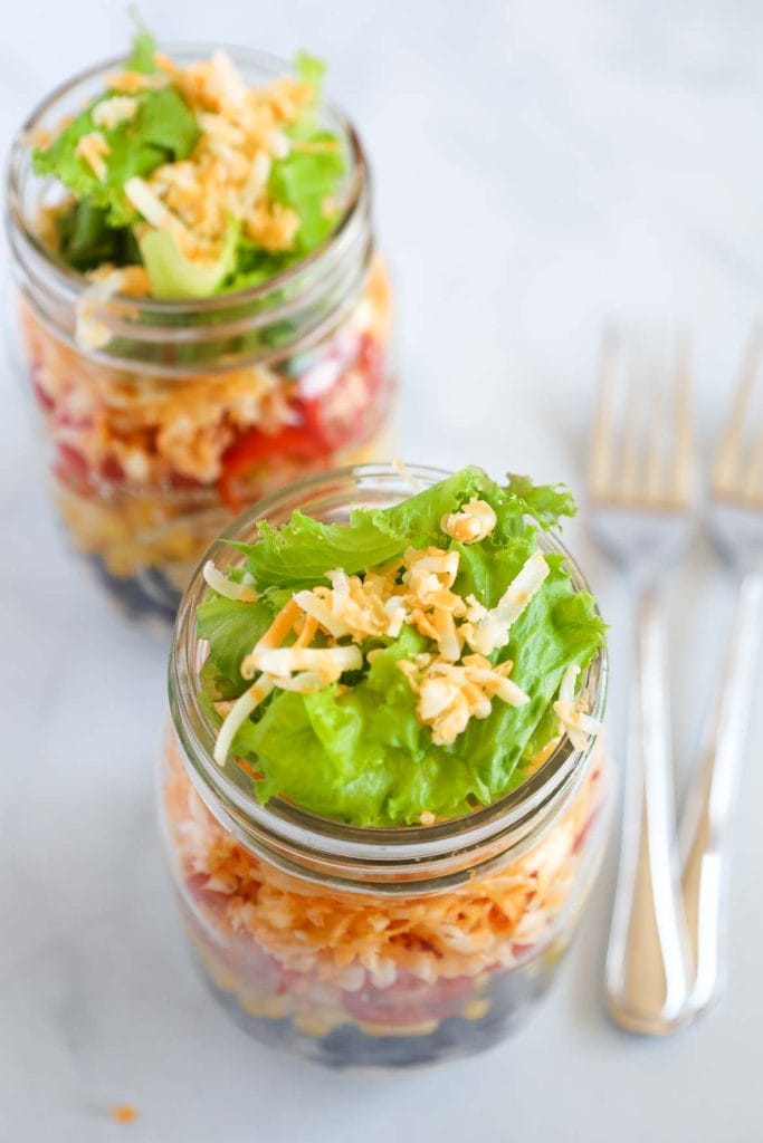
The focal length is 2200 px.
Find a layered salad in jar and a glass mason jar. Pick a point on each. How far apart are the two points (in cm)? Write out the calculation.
Layered salad in jar: at (388, 751), depth ≈ 36.6 cm
Glass mason jar: at (371, 891), depth ≈ 38.0 cm
Difference across the image ≈ 2.5 cm
Depth difference = 38.0 − 36.6 = 1.4 cm
Distance = √(difference across the image² + depth difference²) = √(2.5² + 1.4²) = 2.9 cm
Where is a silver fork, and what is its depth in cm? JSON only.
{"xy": [647, 548], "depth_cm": 52.1}
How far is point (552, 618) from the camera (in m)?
0.380
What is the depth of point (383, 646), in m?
0.369
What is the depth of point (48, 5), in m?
0.627
